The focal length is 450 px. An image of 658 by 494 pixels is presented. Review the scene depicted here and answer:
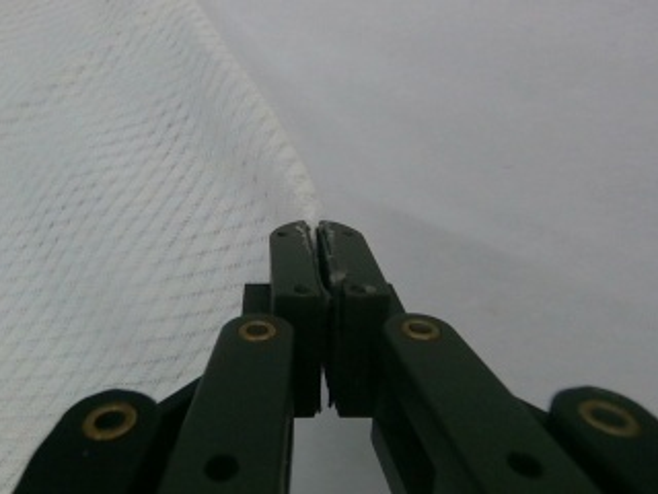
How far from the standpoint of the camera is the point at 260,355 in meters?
0.06

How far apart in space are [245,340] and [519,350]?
0.08 m

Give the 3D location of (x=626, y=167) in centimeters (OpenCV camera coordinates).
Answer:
(8.4, -2.3, 13.5)

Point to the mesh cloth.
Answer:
[56, 204]

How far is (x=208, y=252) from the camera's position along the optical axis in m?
0.12

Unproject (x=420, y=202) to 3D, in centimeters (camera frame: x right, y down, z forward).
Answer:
(2.7, -1.3, 13.9)

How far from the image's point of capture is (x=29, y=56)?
0.18 meters

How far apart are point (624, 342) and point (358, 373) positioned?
0.08 metres

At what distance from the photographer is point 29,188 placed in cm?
15.7

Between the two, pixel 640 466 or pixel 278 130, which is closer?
pixel 640 466

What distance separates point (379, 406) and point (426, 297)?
0.184 feet

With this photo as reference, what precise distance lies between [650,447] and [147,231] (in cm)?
12.6

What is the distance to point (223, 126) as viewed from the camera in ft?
0.47

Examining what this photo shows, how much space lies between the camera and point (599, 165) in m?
0.14

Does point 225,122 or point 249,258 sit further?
point 225,122

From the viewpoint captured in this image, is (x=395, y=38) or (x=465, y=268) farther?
(x=395, y=38)

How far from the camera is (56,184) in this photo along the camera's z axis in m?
0.15

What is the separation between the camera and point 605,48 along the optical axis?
15.2cm
